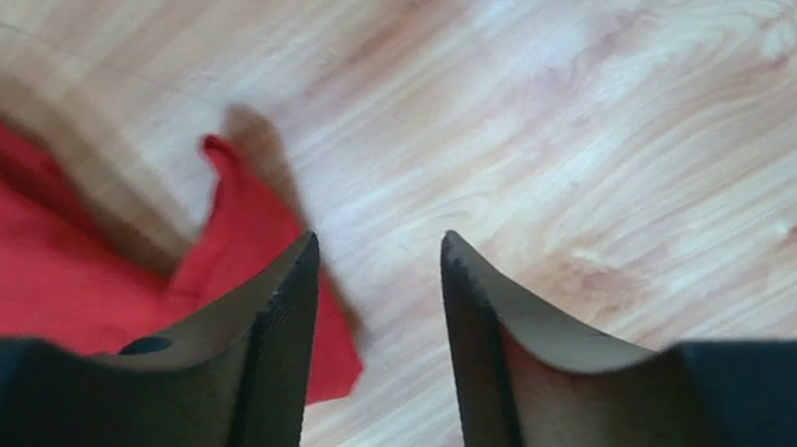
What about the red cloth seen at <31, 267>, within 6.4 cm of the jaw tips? no
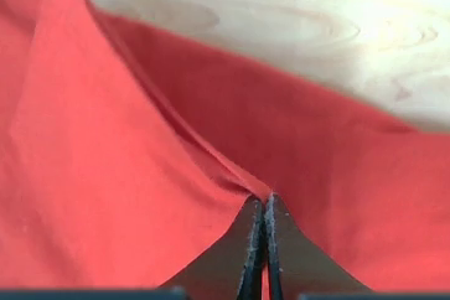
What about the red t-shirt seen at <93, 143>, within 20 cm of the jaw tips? yes
